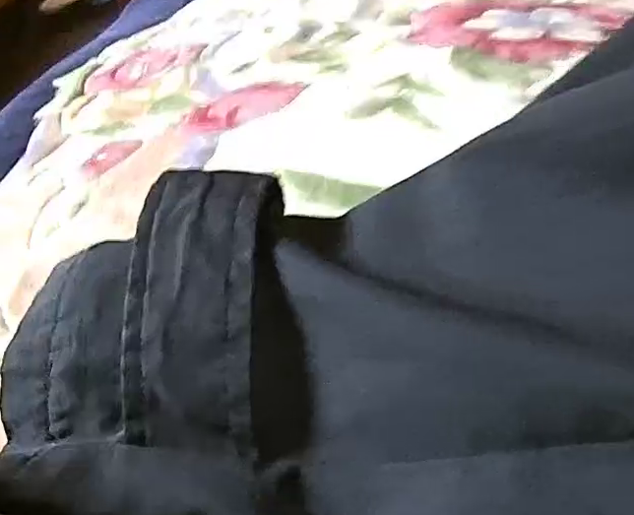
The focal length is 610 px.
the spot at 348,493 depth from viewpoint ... 0.125 m
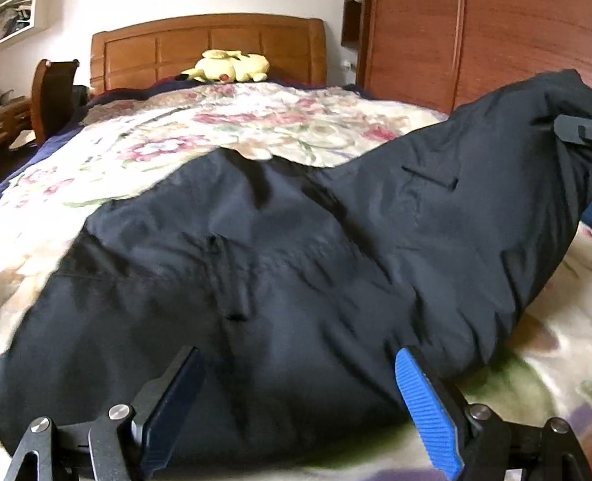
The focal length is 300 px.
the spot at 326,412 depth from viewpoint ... 0.115 m
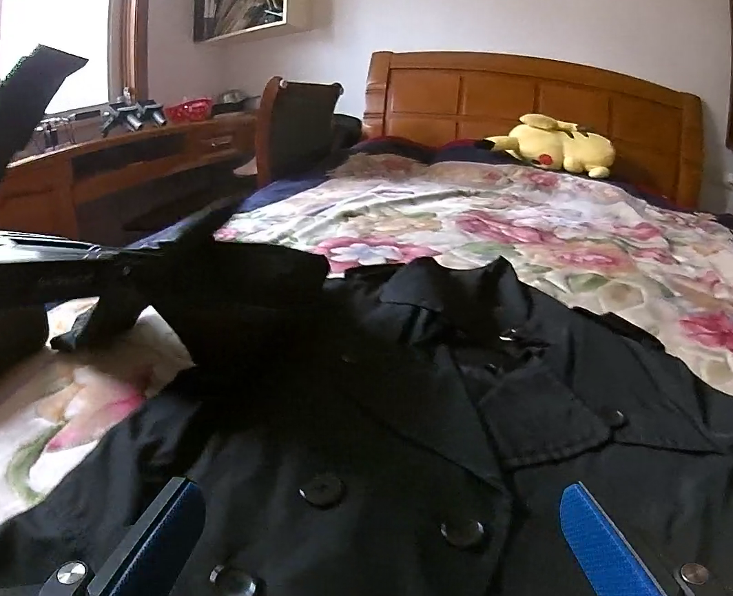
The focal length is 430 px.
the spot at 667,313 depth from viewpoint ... 0.465 m
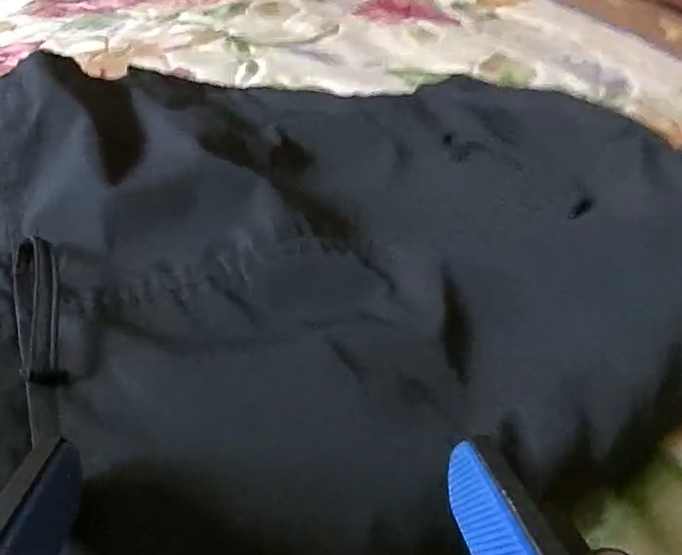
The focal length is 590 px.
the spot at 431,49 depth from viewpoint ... 0.547 m
